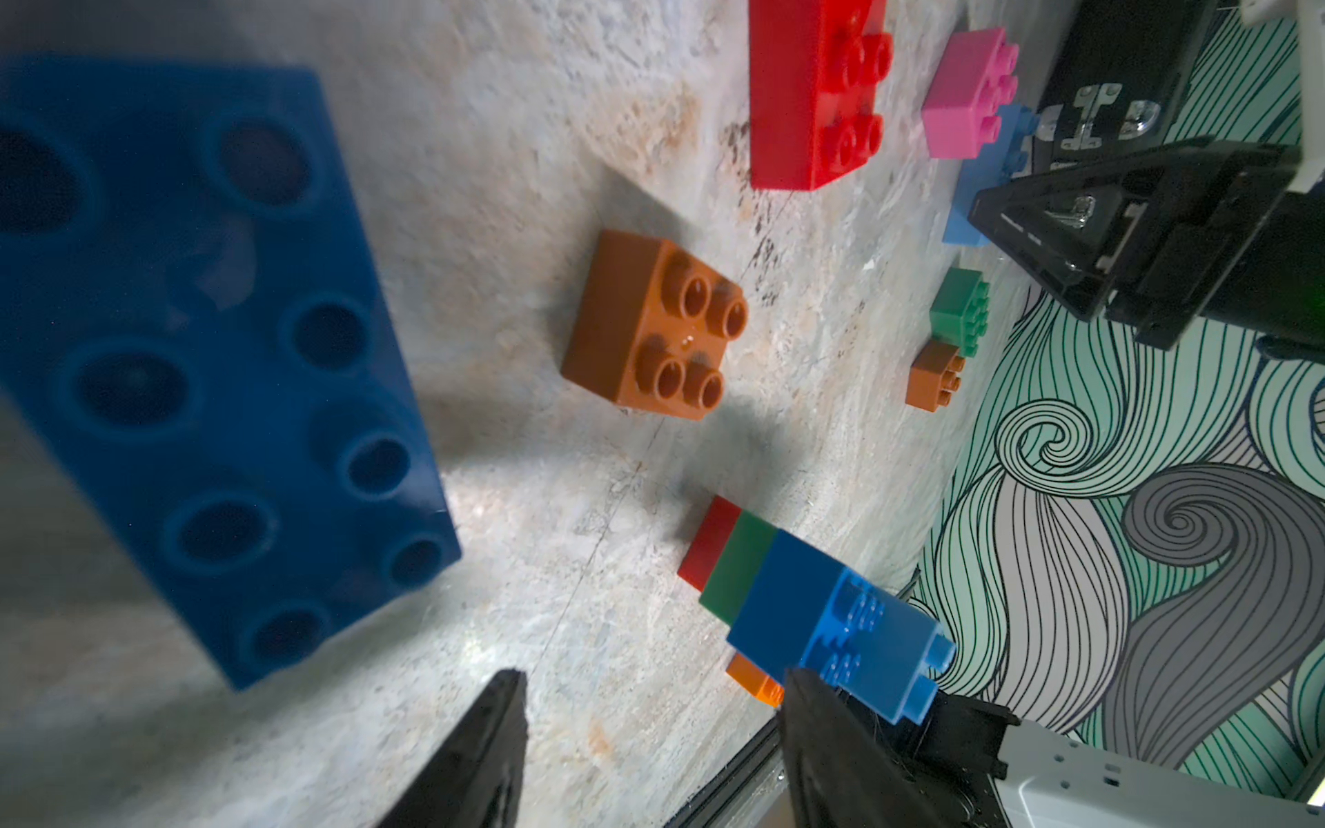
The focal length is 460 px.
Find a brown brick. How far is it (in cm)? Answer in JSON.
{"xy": [651, 325], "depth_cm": 9.4}
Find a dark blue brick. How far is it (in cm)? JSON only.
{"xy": [179, 357], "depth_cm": 4.4}
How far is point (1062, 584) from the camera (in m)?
0.63
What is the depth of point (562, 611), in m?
0.13
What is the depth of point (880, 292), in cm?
23.4
